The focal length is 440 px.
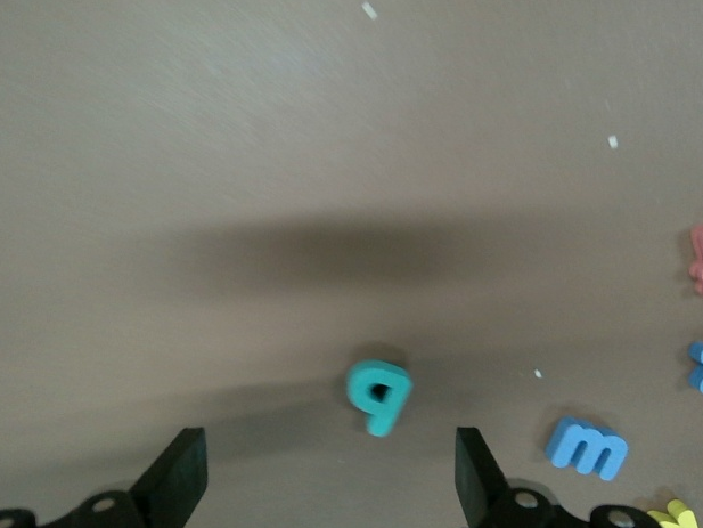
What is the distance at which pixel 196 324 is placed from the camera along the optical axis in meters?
0.18

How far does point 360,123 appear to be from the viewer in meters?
0.17

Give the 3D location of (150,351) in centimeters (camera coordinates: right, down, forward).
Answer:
(-8.5, 3.7, 18.6)

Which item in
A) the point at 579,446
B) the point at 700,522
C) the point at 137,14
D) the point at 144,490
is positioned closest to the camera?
the point at 144,490

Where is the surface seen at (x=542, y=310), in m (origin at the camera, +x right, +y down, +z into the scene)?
(0.087, 0.021, 0.198)

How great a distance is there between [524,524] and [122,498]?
0.312 feet

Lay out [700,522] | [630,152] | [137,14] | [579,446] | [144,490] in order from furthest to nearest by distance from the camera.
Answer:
[700,522]
[579,446]
[630,152]
[137,14]
[144,490]

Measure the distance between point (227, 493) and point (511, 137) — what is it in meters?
0.20

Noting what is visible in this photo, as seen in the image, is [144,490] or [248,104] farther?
[248,104]

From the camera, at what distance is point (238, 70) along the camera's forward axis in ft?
0.54

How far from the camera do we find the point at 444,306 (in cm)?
19.3

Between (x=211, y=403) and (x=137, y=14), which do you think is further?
(x=211, y=403)

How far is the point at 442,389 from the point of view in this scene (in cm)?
20.2

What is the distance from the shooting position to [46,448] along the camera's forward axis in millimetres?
192

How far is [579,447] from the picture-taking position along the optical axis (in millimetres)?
213

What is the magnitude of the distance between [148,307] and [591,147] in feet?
0.64

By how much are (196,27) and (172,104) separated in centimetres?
2.8

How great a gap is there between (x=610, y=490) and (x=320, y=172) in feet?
0.72

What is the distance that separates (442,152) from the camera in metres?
0.18

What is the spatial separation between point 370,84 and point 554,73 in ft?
0.24

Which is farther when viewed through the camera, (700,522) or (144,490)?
(700,522)

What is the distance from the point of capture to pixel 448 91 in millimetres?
173

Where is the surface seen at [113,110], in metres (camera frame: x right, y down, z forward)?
(-0.088, -0.057, 0.165)
